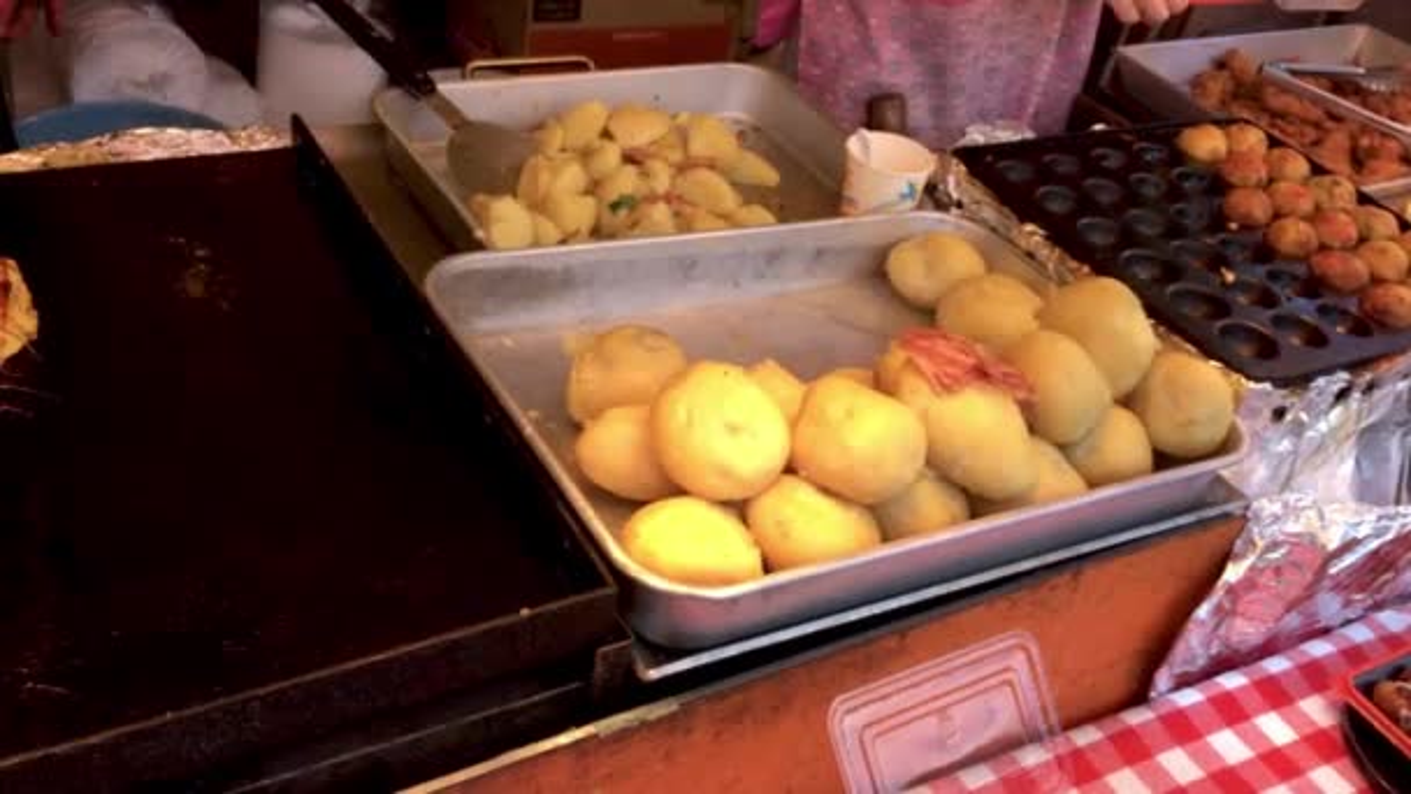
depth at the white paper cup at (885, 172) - 1.3 m
